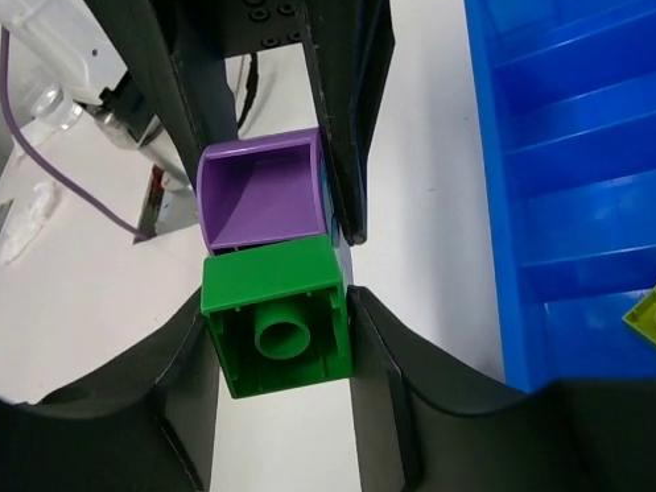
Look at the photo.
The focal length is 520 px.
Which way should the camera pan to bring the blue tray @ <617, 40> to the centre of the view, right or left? Right.
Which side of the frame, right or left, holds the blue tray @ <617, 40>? Right.
